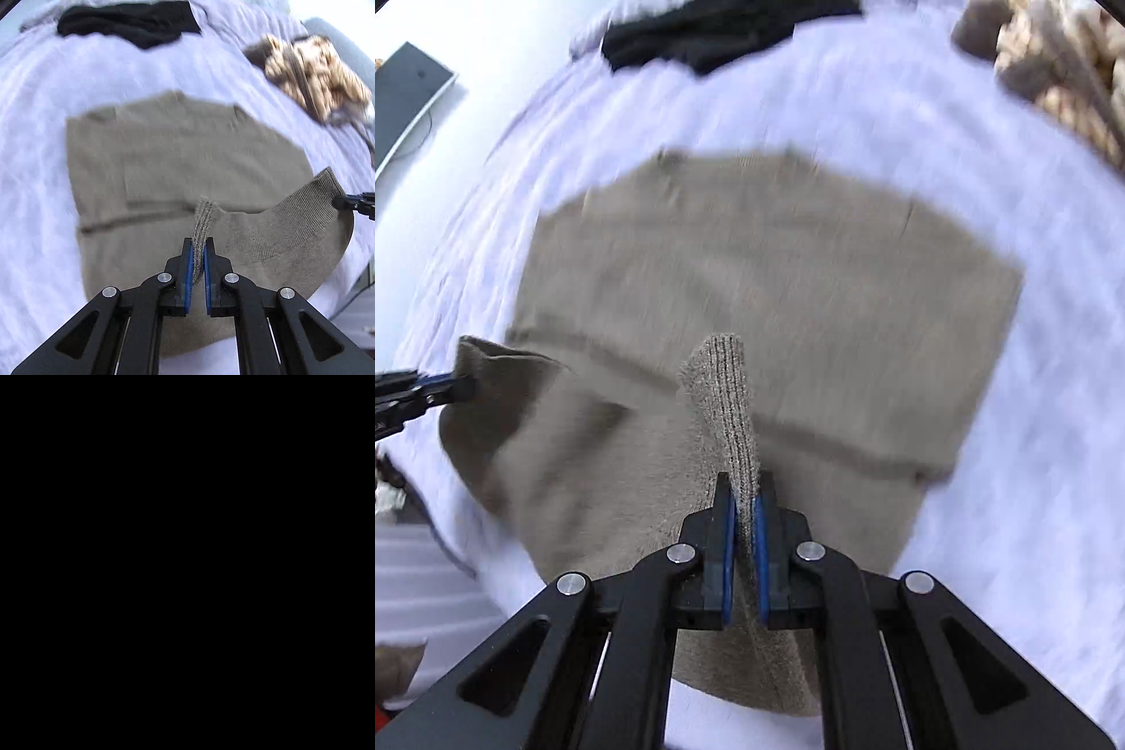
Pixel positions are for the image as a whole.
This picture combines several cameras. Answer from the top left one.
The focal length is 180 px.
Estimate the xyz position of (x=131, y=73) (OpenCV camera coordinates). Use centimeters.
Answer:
(-11.7, -23.3, 30.0)

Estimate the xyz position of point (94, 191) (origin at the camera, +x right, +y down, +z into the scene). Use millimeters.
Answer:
(-116, 3, 201)

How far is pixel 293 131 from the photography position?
0.412 meters

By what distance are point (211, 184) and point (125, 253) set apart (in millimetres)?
152

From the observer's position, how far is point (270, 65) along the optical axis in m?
0.460

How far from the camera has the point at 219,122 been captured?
1.043ft

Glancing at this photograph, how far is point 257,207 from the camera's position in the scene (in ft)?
0.899

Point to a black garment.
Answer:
(130, 22)

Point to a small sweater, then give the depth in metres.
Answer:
(186,161), 0.261 metres

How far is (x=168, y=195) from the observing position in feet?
0.765

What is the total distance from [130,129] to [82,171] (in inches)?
3.77

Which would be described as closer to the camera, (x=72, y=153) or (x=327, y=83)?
(x=72, y=153)

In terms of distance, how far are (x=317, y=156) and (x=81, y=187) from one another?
1.853 feet

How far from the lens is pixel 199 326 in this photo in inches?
6.58

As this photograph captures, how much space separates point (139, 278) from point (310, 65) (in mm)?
738

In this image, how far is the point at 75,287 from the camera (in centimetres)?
15.7

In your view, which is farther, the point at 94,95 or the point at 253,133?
the point at 253,133

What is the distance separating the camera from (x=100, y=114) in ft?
0.794

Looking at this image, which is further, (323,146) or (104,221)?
(323,146)
